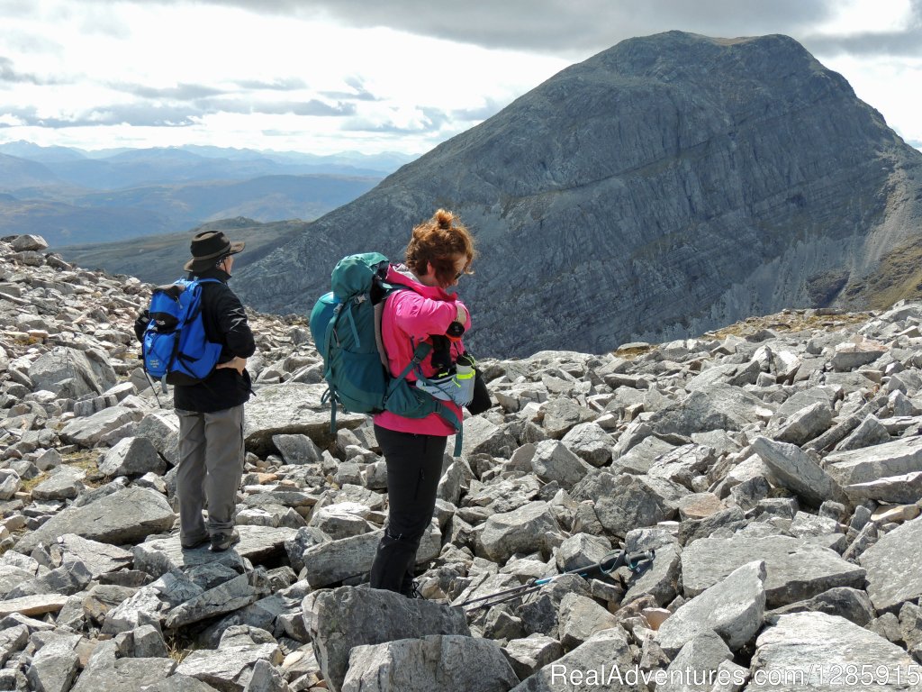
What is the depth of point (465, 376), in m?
5.855
